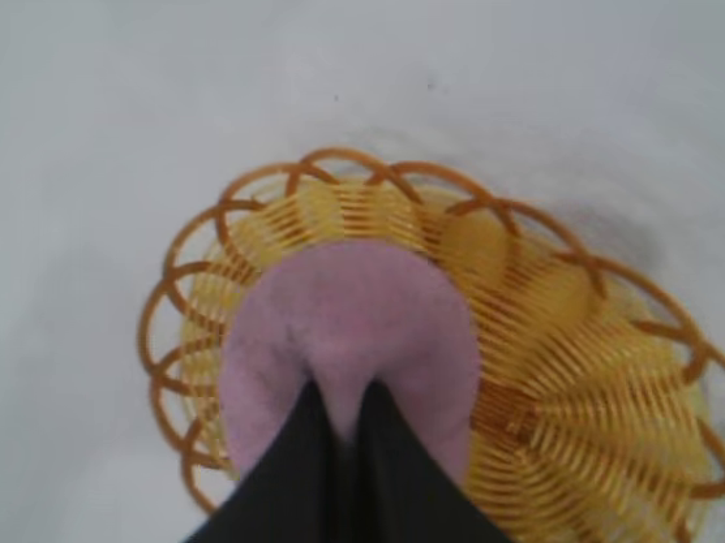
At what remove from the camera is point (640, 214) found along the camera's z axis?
21.4 cm

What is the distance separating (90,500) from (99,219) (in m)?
0.103

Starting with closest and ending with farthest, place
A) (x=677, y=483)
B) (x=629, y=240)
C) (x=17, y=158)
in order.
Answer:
1. (x=677, y=483)
2. (x=629, y=240)
3. (x=17, y=158)

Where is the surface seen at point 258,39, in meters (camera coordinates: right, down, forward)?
(-0.038, -0.084, 0.241)

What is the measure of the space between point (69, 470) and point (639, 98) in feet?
0.778

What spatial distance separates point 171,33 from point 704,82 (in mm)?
185

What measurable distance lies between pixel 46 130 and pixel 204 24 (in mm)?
74

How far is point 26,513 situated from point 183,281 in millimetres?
114

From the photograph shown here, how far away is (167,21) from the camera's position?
0.248 metres

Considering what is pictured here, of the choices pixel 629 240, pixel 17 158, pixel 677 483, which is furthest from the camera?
pixel 17 158

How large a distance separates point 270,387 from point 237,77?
14.7 cm

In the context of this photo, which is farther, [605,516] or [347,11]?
[347,11]

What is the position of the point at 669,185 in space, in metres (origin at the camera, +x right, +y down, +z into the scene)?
(0.097, -0.027, 0.214)

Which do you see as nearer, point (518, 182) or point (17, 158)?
point (518, 182)

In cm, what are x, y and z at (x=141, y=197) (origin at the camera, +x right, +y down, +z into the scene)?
(-8.2, -2.7, 24.5)

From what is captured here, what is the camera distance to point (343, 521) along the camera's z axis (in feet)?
0.364

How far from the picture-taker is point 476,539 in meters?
0.075

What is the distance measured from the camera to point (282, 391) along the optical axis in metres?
0.128

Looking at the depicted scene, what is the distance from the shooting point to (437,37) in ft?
0.754

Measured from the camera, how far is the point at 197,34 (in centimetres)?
24.5

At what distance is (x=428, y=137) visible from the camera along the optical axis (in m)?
0.230

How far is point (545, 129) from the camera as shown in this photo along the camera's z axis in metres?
0.223

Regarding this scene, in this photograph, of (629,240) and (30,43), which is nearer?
(629,240)
